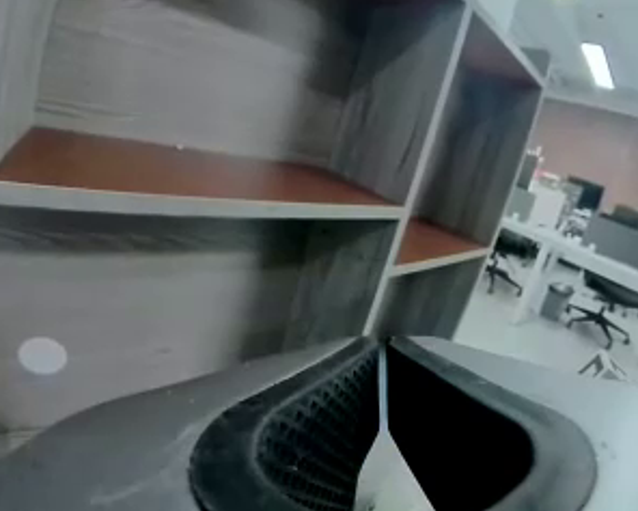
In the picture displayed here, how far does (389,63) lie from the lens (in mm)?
293

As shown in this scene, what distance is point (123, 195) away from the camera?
0.16m

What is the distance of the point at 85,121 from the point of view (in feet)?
0.75

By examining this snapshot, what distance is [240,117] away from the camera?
0.30 meters

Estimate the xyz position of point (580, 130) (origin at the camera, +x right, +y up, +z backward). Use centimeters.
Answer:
(337.6, 149.5, -316.3)

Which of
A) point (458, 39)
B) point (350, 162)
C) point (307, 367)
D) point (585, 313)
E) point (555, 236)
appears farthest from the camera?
point (585, 313)

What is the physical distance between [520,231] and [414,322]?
198.9cm

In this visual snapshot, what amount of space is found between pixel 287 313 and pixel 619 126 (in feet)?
15.45

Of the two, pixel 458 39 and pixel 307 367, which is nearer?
pixel 307 367

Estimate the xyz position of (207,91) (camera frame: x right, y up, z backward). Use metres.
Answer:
(-0.106, 0.144, -0.270)

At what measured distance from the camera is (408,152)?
288 millimetres

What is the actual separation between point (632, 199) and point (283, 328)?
4.59 meters

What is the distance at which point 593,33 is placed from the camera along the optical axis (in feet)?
6.79

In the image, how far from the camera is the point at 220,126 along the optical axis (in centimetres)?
29.4

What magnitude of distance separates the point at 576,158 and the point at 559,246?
245.4 centimetres

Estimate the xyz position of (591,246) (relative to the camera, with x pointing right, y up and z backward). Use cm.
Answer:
(189.2, -2.7, -183.4)

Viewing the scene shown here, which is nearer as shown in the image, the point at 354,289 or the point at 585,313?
the point at 354,289

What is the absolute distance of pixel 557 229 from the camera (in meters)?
2.16

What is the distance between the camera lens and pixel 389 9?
283 millimetres

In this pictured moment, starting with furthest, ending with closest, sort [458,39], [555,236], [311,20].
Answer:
[555,236] → [311,20] → [458,39]

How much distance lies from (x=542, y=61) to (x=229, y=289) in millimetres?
547

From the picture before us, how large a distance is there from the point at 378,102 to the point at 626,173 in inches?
179.29

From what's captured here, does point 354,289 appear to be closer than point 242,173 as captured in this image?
No
